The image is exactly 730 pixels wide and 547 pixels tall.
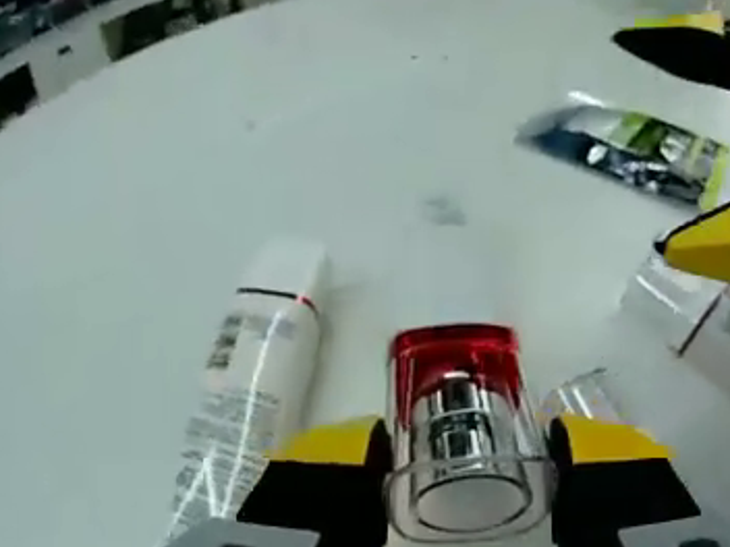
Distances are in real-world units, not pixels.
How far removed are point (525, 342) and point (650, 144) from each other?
0.696 feet

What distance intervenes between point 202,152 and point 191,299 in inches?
6.86

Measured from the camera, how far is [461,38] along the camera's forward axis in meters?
0.487

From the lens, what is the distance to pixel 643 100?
0.332m

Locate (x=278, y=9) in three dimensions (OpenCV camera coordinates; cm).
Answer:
(-19.5, -50.6, 74.5)

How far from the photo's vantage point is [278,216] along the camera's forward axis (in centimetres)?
28.2

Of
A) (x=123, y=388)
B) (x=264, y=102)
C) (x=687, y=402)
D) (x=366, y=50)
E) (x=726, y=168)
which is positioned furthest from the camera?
(x=366, y=50)

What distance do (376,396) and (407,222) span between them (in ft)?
0.371

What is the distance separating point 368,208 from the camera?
0.274 m

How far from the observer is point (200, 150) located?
0.365 m

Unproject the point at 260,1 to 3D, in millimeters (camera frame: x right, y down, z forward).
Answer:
(-759, -1685, 2374)

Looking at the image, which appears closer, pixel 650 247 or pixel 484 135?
pixel 650 247

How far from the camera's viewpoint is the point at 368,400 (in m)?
0.187

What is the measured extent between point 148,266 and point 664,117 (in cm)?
43.6

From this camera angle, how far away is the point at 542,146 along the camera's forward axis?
296 mm

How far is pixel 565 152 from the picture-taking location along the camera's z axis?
0.934 ft

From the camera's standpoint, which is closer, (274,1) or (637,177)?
(637,177)

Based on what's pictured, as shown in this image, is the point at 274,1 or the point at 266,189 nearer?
the point at 266,189

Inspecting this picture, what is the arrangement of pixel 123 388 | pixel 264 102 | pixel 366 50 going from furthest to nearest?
pixel 366 50, pixel 264 102, pixel 123 388

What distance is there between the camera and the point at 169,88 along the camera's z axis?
508 mm

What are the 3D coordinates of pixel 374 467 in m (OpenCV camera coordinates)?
(0.000, 0.043, 0.091)

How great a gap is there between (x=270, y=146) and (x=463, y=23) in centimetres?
37.7

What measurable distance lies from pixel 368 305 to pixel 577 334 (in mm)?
104
